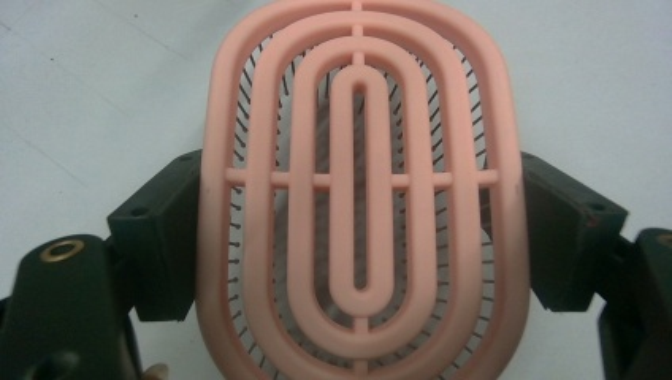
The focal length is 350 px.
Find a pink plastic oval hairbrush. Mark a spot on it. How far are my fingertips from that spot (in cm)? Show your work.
Where the fingertips would meet: at (351, 175), depth ≈ 10.8 cm
Pink plastic oval hairbrush: at (311, 312), depth ≈ 7.0 cm
Ahead = object depth - fingertip depth = 7.0 - 10.8 = -3.8 cm
Right of the fingertips ≈ -1.0 cm
Down from the fingertips ≈ 3.0 cm
Straight-line distance = sqrt(ahead^2 + right^2 + down^2) = sqrt((-3.8)^2 + (-1.0)^2 + 3.0^2) = 4.9 cm
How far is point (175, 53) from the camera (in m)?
0.13
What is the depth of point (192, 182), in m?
0.07
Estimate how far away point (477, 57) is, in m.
0.08
